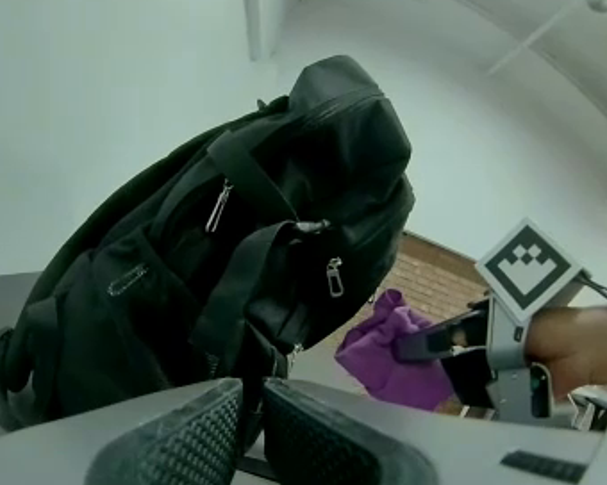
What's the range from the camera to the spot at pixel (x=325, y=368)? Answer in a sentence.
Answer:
From the lens, the spot at pixel (x=325, y=368) is about 26 inches away.
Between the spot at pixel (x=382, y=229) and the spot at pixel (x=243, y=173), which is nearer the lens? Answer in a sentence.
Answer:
The nearer to the camera, of the spot at pixel (x=243, y=173) and the spot at pixel (x=382, y=229), is the spot at pixel (x=243, y=173).
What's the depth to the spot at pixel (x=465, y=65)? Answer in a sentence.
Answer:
The camera sees the spot at pixel (x=465, y=65) at a depth of 77 inches.
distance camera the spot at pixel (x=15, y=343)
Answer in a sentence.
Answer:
Looking through the camera, the spot at pixel (x=15, y=343) is about 6 inches away.
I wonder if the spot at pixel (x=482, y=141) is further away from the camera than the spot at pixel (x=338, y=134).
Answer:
Yep.
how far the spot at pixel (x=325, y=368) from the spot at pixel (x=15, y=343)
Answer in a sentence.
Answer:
Between the spot at pixel (x=325, y=368) and the spot at pixel (x=15, y=343), the distance is 25 inches.
